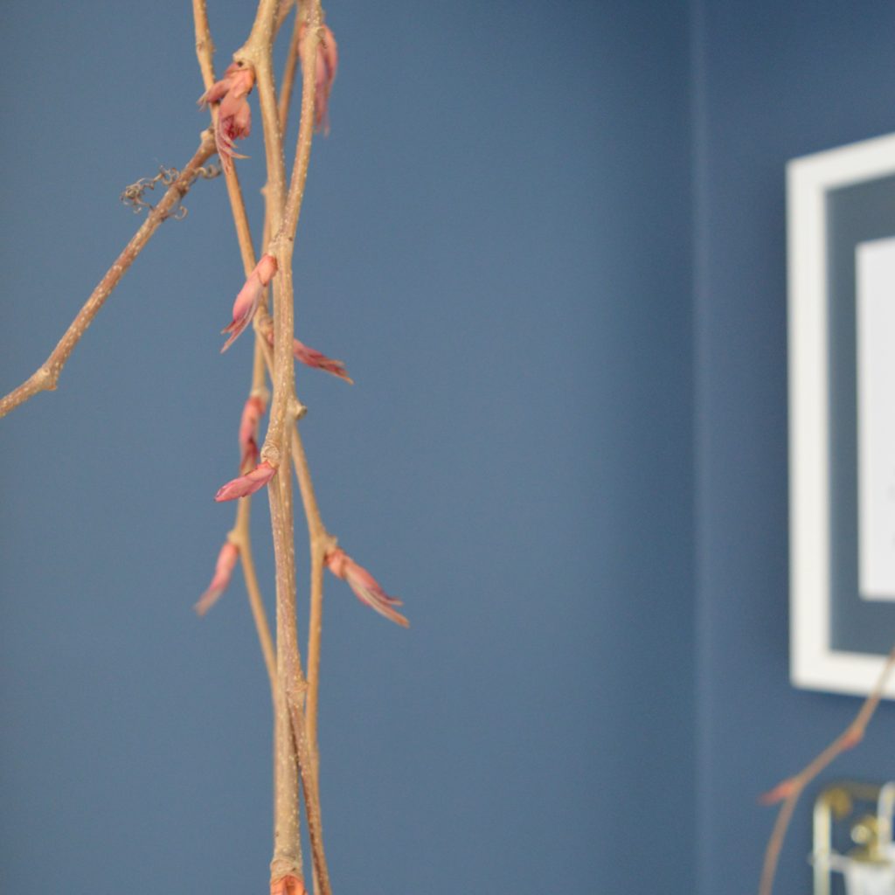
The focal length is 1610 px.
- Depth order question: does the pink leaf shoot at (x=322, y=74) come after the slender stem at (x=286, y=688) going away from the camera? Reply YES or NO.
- YES
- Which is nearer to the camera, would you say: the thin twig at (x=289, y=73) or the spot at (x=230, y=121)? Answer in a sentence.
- From the camera's viewpoint, the closer of the thin twig at (x=289, y=73) and the spot at (x=230, y=121) is the spot at (x=230, y=121).
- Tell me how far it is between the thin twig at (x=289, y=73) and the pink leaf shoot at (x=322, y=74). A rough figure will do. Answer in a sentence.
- Going straight from the thin twig at (x=289, y=73) to the pink leaf shoot at (x=322, y=74) covers 7 centimeters.
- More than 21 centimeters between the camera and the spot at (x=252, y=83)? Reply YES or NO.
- YES
